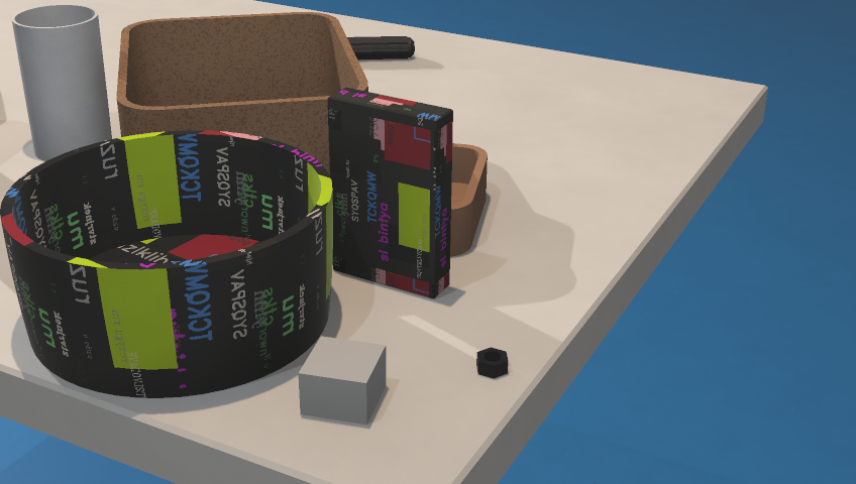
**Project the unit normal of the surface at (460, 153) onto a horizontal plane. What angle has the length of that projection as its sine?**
90°

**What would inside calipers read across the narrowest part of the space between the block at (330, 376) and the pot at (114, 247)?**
1.6 cm

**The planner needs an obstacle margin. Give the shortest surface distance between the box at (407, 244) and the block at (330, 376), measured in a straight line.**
7.5 cm

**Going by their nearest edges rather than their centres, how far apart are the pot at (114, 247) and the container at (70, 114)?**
12.5 cm

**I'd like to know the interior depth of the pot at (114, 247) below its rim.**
5.5 cm

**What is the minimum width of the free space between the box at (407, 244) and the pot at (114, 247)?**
0.8 cm

